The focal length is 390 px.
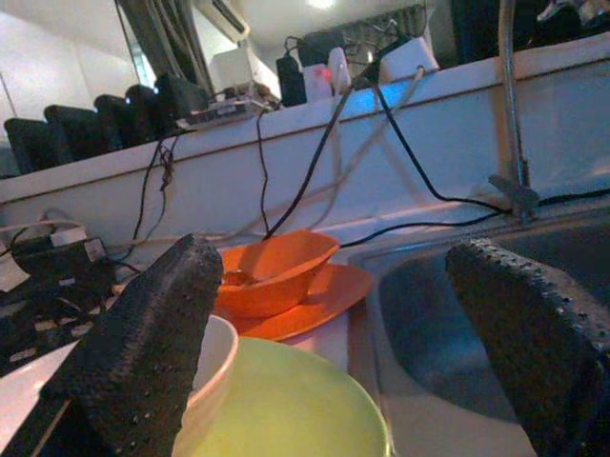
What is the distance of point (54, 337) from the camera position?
0.477 m

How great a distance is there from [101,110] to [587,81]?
2.638 ft

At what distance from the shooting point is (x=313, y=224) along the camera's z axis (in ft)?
2.187

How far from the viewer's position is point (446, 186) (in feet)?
2.044

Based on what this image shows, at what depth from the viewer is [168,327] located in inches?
2.85

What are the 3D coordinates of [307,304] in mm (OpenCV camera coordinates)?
(1, 87, 457)

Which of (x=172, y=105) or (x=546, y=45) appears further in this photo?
(x=172, y=105)

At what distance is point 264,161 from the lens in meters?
0.637

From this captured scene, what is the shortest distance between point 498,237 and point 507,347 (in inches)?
20.81

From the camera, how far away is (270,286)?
0.400m

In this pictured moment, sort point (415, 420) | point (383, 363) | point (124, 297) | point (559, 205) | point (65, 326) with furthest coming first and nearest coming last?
1. point (559, 205)
2. point (65, 326)
3. point (383, 363)
4. point (415, 420)
5. point (124, 297)

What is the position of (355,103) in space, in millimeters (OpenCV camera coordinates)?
(75, -194, 593)

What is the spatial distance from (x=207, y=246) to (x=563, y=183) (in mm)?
687

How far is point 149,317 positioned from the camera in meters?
0.068

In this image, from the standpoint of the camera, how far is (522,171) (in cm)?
55.7

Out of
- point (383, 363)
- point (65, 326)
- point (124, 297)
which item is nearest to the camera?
point (124, 297)

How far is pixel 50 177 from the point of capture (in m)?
0.693

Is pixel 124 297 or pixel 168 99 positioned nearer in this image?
pixel 124 297

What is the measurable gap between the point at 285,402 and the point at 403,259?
1.089 ft

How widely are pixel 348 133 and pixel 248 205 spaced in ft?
0.668

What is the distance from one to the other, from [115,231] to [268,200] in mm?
297

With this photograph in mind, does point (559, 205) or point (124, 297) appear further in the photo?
point (559, 205)

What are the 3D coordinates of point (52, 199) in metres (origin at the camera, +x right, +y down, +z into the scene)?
(-0.469, -0.057, 0.717)
